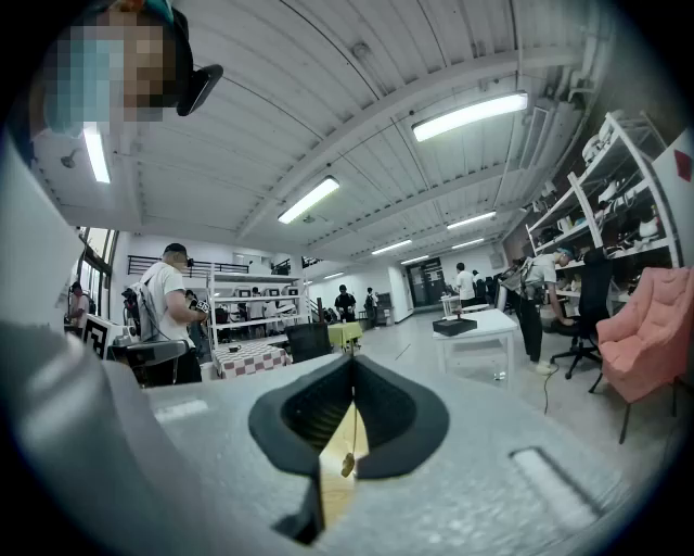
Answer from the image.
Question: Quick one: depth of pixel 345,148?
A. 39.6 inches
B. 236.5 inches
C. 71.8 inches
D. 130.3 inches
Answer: C.

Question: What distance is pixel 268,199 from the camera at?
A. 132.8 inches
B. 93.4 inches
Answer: B.

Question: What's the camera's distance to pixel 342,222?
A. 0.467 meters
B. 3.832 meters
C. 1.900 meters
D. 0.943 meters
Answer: B.

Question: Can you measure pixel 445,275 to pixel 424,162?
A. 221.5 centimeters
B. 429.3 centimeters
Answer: B.

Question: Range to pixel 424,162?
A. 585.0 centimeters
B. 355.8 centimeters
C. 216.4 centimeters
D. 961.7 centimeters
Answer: C.

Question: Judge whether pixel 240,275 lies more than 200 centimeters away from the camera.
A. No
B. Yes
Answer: B.

